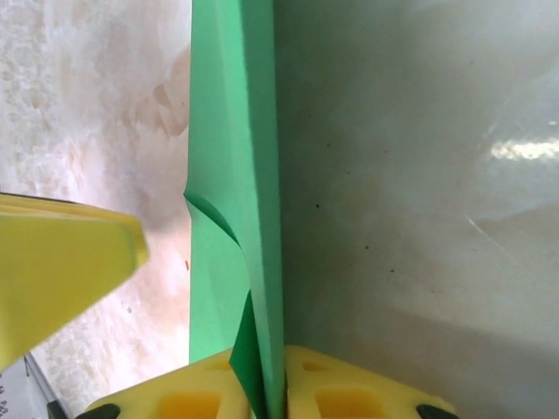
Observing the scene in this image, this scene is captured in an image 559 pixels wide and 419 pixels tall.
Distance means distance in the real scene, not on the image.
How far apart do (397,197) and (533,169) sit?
25mm

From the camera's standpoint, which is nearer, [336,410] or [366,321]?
[336,410]

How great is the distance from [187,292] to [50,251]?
7.1cm

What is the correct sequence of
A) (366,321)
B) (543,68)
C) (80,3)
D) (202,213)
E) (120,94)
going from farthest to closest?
(80,3) → (120,94) → (202,213) → (366,321) → (543,68)

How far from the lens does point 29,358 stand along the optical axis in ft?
1.78

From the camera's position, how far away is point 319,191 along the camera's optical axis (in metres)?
0.10

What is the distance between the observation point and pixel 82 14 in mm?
195

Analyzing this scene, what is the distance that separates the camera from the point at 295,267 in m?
0.11

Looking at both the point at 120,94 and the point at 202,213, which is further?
the point at 120,94

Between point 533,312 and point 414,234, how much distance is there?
0.079 feet

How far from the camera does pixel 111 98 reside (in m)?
0.18

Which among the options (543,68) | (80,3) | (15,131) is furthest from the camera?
(15,131)

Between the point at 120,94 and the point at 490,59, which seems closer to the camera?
the point at 490,59

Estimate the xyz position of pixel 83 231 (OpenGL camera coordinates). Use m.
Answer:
(-0.049, -0.006, -0.095)

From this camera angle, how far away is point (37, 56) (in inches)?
10.60

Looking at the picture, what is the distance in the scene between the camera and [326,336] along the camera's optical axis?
10.1 cm

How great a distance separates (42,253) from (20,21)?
29.4 centimetres

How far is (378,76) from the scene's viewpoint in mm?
81

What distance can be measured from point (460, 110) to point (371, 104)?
1.9cm

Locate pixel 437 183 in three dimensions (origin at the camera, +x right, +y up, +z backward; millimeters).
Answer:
(30, 5, -75)

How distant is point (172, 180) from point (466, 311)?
0.11m

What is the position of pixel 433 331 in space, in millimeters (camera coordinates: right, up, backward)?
(31, -25, -79)

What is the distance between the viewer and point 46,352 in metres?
0.42
